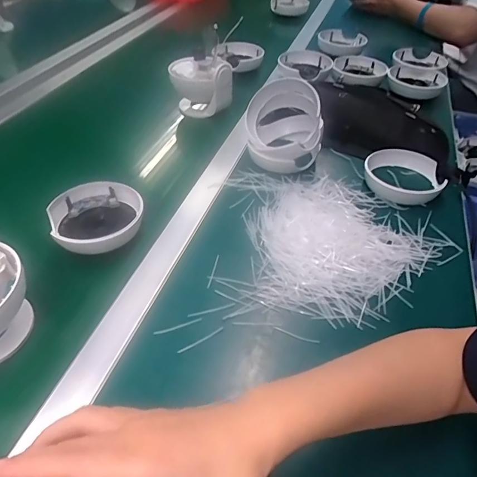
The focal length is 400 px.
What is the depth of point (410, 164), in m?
0.60
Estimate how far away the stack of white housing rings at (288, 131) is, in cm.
63.8
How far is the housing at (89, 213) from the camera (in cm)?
51.7
